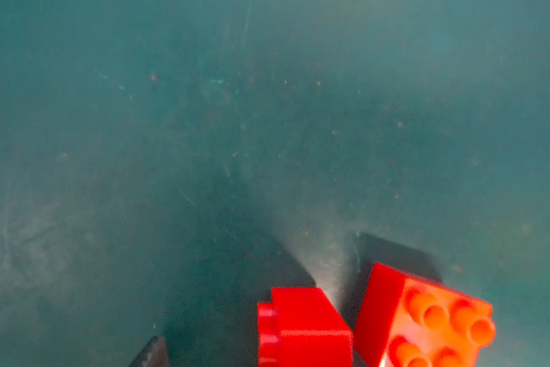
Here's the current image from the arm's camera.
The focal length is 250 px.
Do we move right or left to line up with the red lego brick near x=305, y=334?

right

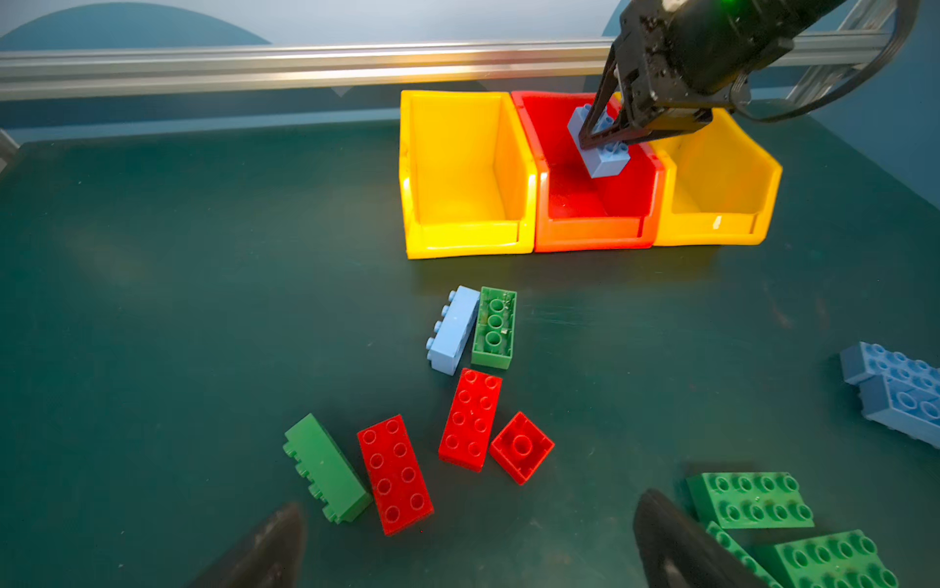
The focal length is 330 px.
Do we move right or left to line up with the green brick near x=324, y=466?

left

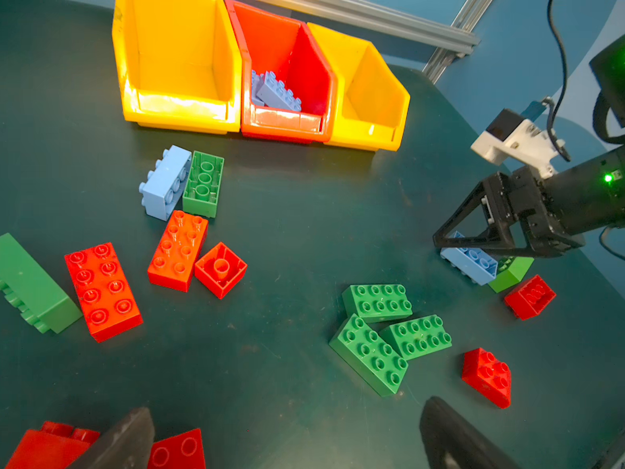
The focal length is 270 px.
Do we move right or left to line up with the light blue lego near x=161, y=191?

left

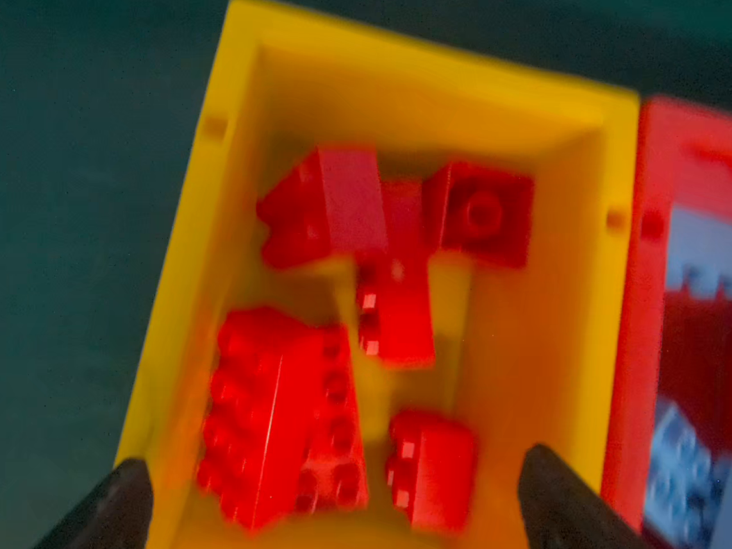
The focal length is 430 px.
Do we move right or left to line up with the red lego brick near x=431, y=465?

right

